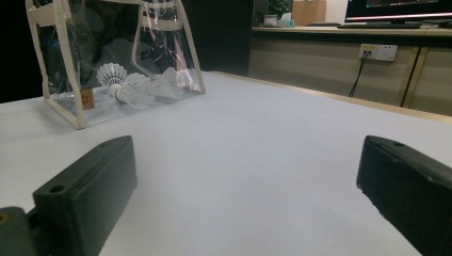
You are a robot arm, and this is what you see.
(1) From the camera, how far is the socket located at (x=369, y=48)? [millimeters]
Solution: 1184 mm.
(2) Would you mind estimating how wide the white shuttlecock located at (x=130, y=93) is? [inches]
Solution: 2.5 in.
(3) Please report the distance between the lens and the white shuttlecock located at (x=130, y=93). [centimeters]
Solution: 40.3 cm.
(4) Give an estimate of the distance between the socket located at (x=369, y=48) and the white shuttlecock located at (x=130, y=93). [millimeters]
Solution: 1245 mm.
